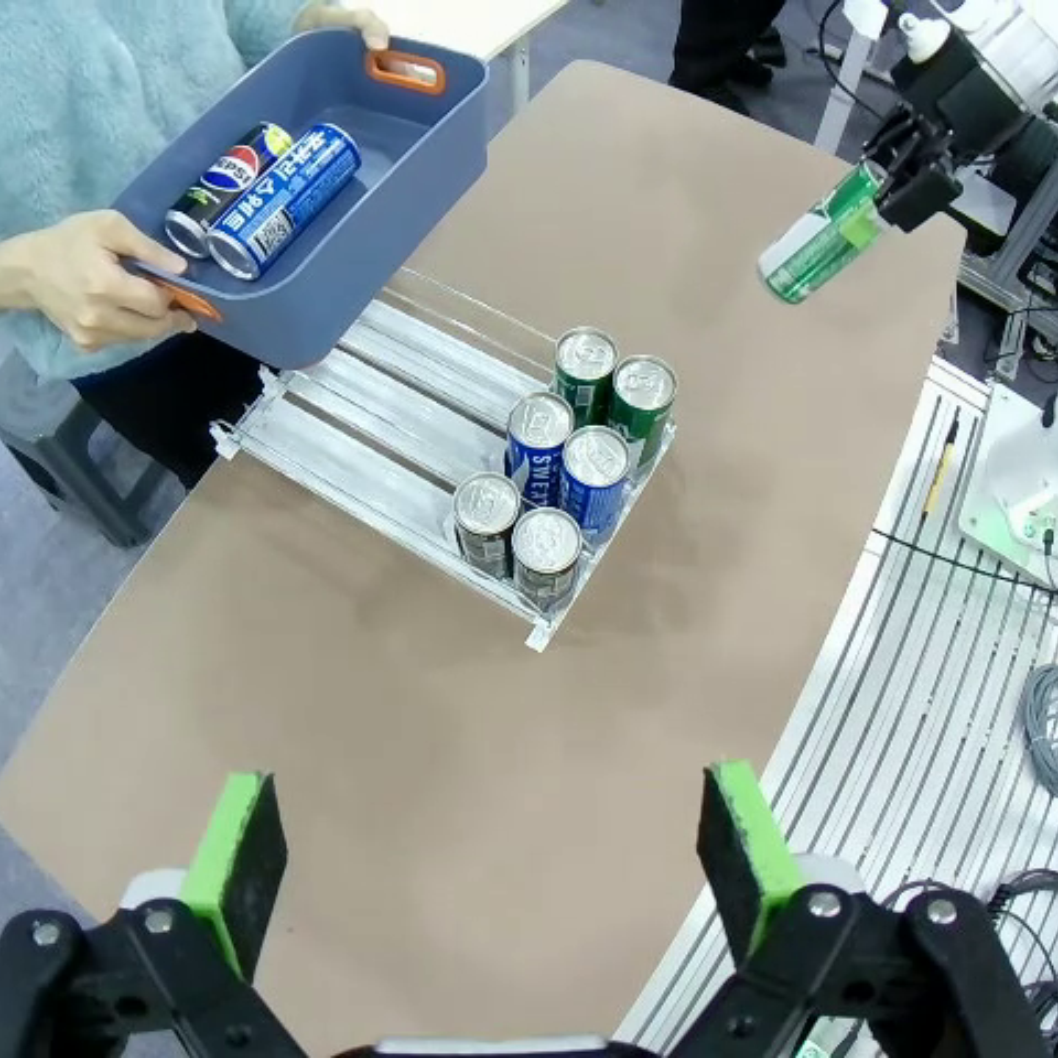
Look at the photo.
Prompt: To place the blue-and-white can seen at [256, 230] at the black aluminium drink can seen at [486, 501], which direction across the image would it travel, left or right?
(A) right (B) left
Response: (A)

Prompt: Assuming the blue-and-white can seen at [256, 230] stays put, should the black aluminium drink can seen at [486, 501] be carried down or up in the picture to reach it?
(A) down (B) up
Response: (B)

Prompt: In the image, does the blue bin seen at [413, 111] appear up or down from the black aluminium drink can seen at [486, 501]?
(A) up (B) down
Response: (A)

